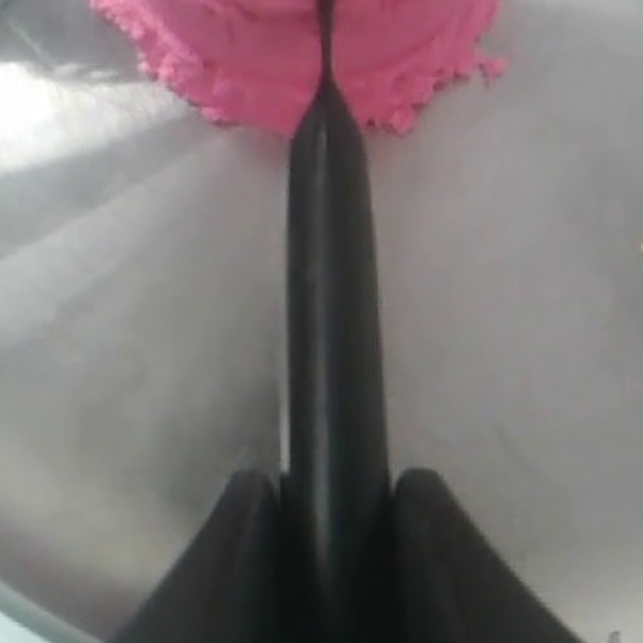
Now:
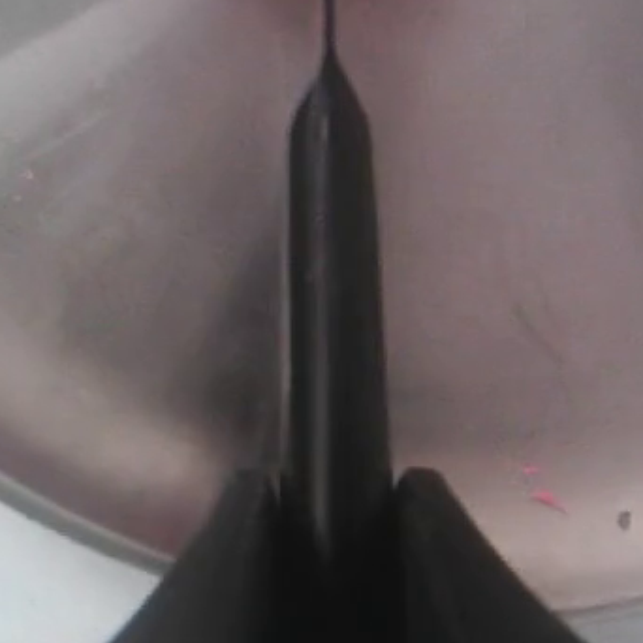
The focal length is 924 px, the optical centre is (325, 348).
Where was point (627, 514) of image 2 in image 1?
[616, 633]
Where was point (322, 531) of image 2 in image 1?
on the gripper
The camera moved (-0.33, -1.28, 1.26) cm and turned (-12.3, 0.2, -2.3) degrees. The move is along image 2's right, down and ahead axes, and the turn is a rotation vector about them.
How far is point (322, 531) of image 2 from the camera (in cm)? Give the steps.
Match in image 1: it moves with the camera, so can't triangulate
Depth by eye ≈ 10.5 cm
